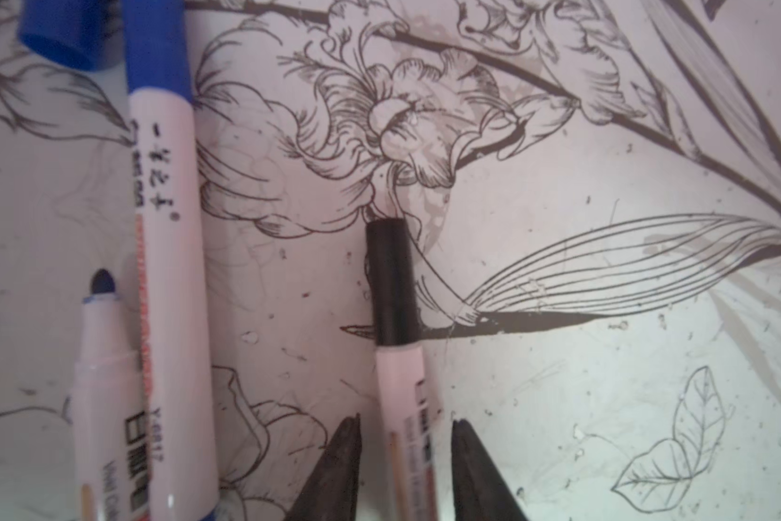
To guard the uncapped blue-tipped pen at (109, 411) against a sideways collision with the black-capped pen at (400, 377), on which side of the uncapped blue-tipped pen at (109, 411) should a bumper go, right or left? right
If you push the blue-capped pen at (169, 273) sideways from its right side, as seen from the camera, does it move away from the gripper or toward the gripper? away from the gripper
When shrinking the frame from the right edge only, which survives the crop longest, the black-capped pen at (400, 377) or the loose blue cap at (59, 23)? the loose blue cap
